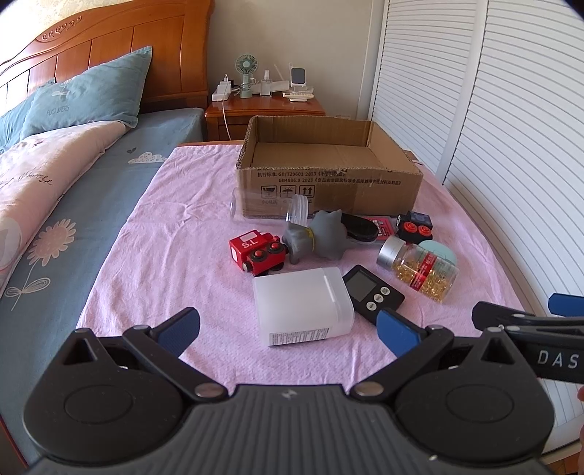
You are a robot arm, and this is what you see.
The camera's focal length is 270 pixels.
[INFO] 3D dist pixel (x=335, y=371) to pixel (x=479, y=261) (inches): 10.8
[INFO] pixel (x=146, y=99) camera range (inches): 39.7
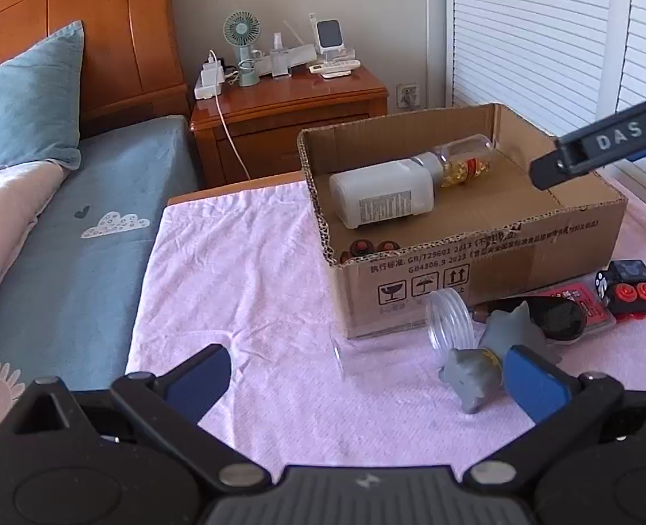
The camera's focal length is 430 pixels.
[INFO] 3D dist pixel (x=398, y=420) to pixel (x=636, y=73) (inches): 26.6
[INFO] pixel (x=398, y=420) camera range (inches): 10.5
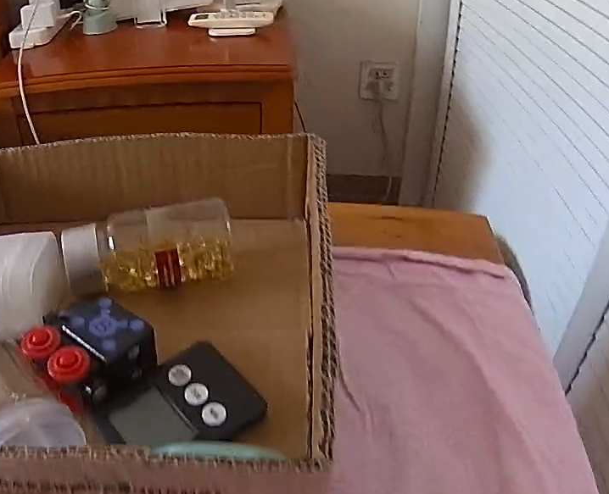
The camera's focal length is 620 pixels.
[INFO] 3D dist pixel (x=270, y=80) to pixel (x=460, y=71) (inches): 18.7
[INFO] pixel (x=321, y=67) camera range (inches): 51.8
